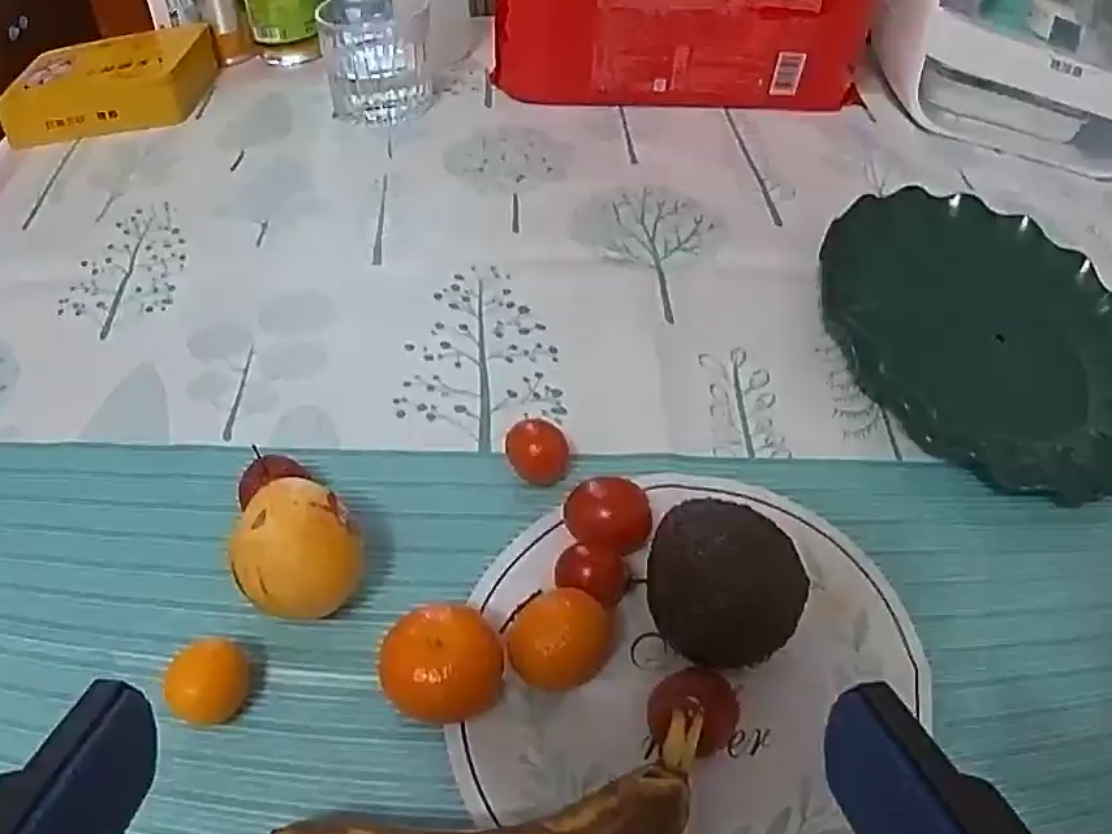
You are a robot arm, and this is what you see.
Query: To nest the avocado at pixel 728,581 onto the small orange at pixel 438,658, which horizontal direction must the avocado at pixel 728,581 move as the camera sees it: left or right?
Result: left
Query: Is it wrong to say that the avocado at pixel 728,581 sits left of the small orange at pixel 438,658 from the camera's point of view?
Result: yes
Query: If the camera pans left, will the dark green scalloped plate at pixel 988,335 drift toward the middle of the frame?
Result: no
